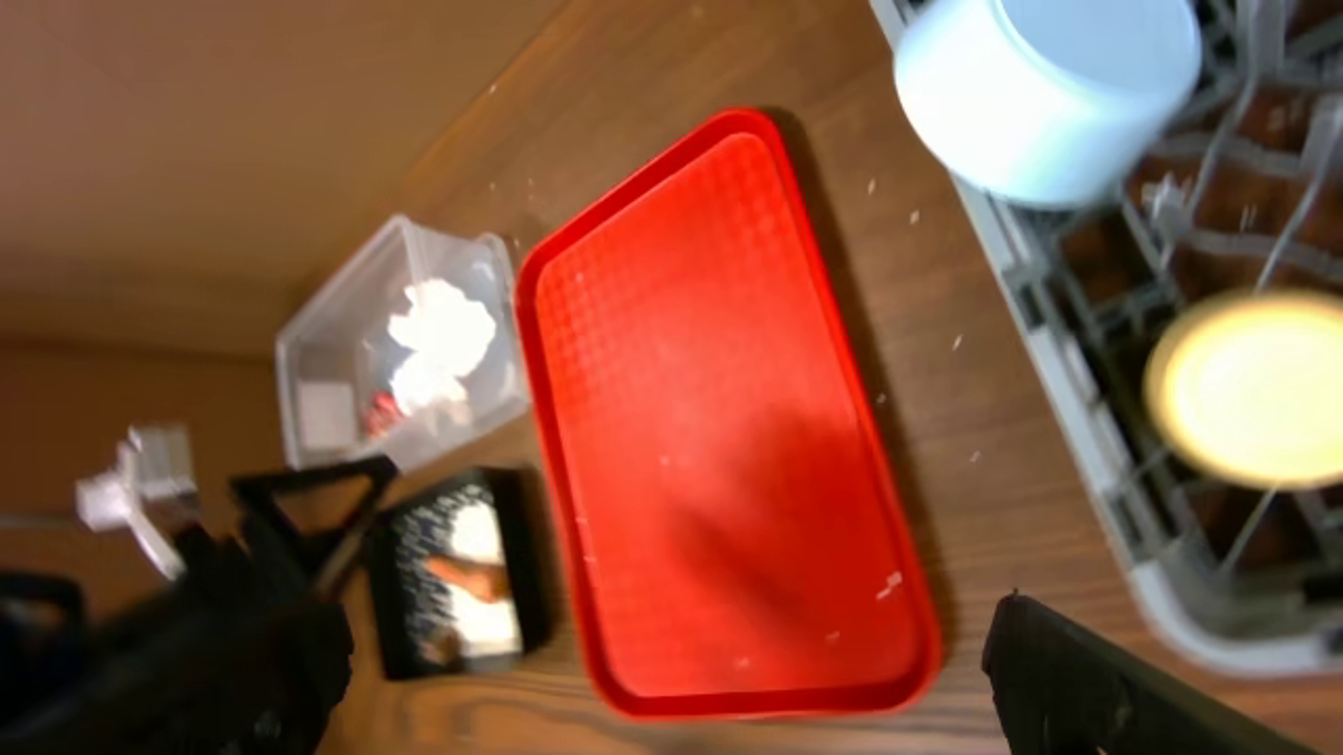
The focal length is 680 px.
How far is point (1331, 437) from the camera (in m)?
0.199
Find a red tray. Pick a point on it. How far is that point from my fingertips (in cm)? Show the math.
Where the fingertips would meet: at (663, 626), depth ≈ 9.5 cm
Red tray: at (752, 607), depth ≈ 47.1 cm
Forward = object depth - fingertip depth = 47.1 - 9.5 = 37.6 cm
Right of the fingertips ≈ 6.1 cm
Down from the fingertips ≈ 12.5 cm
Straight-line distance = √(forward² + right² + down²) = √(37.6² + 6.1² + 12.5²) = 40.1 cm
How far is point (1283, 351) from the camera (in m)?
0.203
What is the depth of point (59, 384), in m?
0.849
